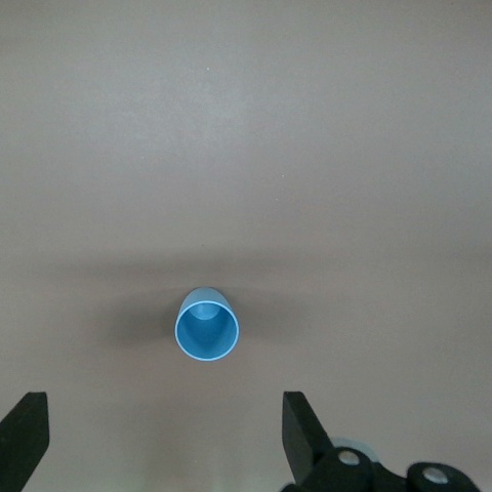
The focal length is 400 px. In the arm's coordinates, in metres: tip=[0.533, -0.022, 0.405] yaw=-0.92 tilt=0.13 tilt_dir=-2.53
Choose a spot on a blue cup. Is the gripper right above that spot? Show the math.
Blue cup: pixel (205, 325)
Spot straight below the gripper: (185, 231)
Offset right in the picture ~ 0.026 m
Offset up in the picture ~ -0.138 m
Picture right, in the arm's axes = (cos(yaw), sin(yaw)) = (cos(-0.92), sin(-0.92)) = (0.606, -0.796)
Picture up, in the arm's axes = (-sin(yaw), cos(yaw)) = (0.796, 0.606)
Move = offset right * picture right + offset up * picture up = 0.026 * (0.606, -0.796) + (-0.138) * (0.796, 0.606) = (-0.094, -0.104) m
Target = tip + move = (0.533, -0.022) + (-0.094, -0.104) = (0.439, -0.126) m
Length of the move = sqrt((-0.094)**2 + (-0.104)**2) = 0.140 m
Lined up (within 0.02 m)? 0.140 >= 0.02, so no
